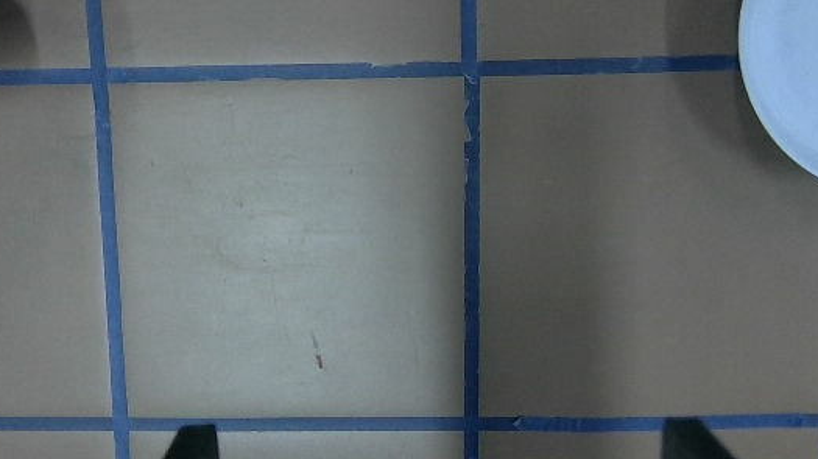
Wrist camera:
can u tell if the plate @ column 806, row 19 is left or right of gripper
Right
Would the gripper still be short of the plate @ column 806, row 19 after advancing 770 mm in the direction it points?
No
